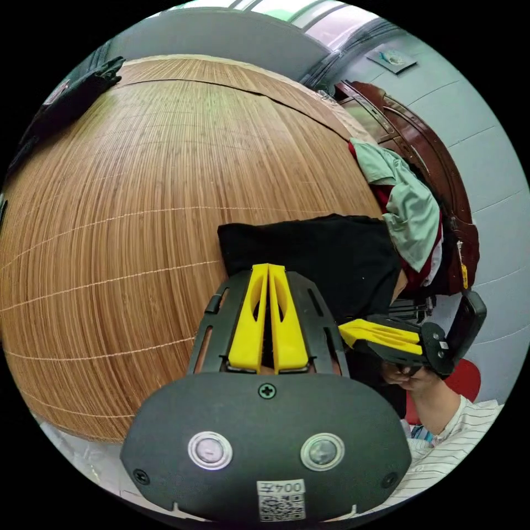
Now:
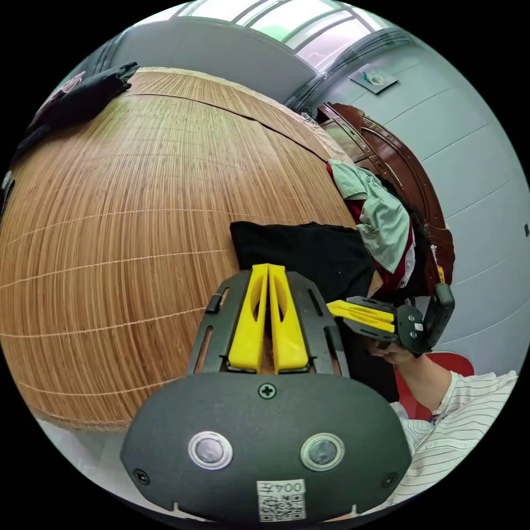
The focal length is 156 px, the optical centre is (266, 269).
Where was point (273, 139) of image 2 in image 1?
[285, 115]
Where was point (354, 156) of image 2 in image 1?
[378, 136]
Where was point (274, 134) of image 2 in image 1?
[287, 110]
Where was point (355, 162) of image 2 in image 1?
[379, 142]
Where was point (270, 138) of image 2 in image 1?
[281, 114]
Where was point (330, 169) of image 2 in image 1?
[353, 149]
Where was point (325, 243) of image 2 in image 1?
[348, 241]
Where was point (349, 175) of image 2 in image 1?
[374, 157]
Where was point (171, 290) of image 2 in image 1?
[145, 318]
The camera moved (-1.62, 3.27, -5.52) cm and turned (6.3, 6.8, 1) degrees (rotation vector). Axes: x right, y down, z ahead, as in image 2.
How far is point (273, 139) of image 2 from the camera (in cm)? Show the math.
In image 1: (285, 115)
Lens distortion: too large to triangulate
Depth by eye ≈ 42.3 cm
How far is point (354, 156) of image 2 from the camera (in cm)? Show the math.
In image 1: (378, 136)
Lens distortion: too large to triangulate
Depth by eye ≈ 99.5 cm
